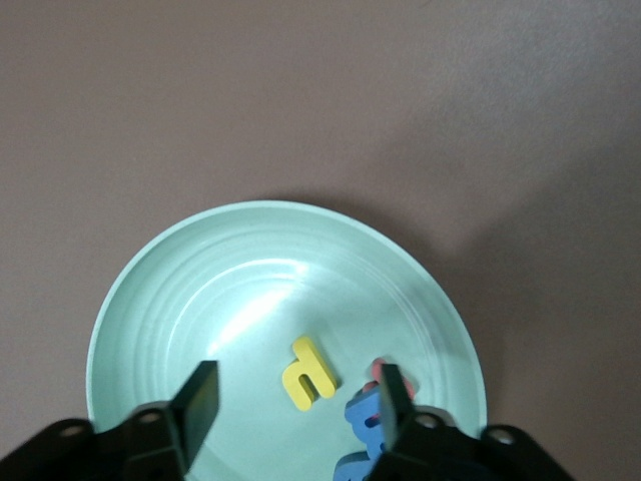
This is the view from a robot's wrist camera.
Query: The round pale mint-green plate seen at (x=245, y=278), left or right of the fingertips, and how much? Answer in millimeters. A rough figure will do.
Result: 31 millimeters to the left
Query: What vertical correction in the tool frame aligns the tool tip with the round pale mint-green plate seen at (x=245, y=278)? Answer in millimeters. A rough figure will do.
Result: 41 millimeters up
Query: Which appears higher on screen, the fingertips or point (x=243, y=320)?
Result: point (x=243, y=320)
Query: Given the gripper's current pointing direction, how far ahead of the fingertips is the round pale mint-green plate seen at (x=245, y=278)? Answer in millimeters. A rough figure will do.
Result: ~47 millimeters
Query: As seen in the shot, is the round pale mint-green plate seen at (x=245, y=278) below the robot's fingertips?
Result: no
